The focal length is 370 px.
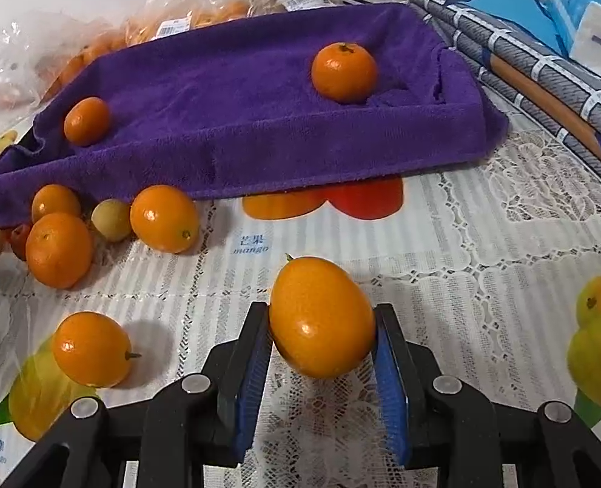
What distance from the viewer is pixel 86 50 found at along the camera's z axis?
0.379 metres

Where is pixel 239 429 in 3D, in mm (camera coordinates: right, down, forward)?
(-13, 38, 69)

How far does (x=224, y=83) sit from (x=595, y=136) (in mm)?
270

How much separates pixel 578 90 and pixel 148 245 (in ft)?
0.795

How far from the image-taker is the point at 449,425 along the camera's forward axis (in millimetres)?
66

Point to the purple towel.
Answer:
[253, 122]

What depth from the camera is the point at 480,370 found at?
0.384 ft

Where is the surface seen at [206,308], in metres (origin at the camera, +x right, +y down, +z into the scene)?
(-0.040, 0.028, 0.155)

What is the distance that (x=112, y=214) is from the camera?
0.589 feet

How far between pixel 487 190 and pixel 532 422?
0.133 meters

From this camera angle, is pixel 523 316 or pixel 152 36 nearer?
pixel 523 316

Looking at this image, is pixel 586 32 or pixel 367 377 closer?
pixel 367 377

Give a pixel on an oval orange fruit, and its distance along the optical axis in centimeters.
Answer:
(322, 317), 10.1 centimeters

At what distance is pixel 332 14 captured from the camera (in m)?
0.294

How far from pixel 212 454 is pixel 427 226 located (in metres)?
0.134

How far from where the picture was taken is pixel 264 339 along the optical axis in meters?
0.101

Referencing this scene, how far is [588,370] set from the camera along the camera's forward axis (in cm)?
10.4

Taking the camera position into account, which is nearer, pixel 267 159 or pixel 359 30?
pixel 267 159

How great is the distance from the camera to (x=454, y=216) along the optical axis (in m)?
0.164
